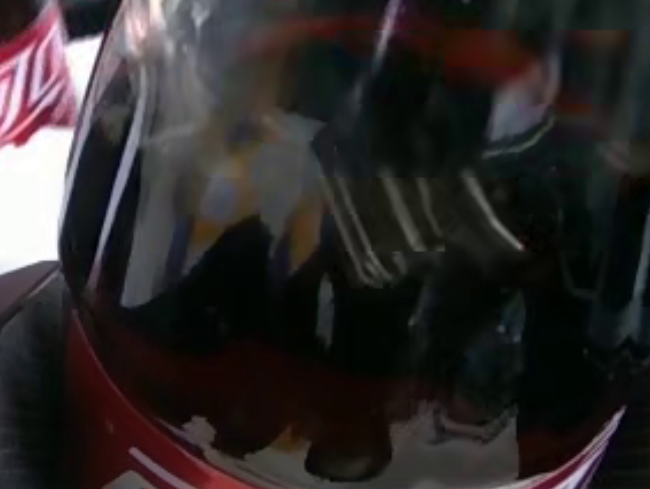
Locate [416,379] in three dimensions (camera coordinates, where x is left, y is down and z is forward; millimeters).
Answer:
(-6, 9, 64)

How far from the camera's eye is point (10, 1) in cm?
16.7

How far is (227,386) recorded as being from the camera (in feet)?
0.216

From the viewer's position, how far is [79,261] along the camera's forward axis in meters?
0.073

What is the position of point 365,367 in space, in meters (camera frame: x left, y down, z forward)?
(-0.003, 0.008, 0.064)

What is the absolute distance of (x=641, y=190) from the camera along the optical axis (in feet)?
0.212

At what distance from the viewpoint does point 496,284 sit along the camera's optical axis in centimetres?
6.3

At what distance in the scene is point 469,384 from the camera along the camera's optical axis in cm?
6.5

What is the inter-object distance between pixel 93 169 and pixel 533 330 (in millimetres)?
36

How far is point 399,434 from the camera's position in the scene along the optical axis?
0.214 ft

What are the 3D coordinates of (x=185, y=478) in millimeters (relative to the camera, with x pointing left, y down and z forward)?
(11, 18, 69)

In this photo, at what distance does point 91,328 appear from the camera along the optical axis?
0.238ft

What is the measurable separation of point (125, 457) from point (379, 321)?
0.025 metres

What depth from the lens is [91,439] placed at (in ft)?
0.248

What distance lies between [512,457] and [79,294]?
36 millimetres
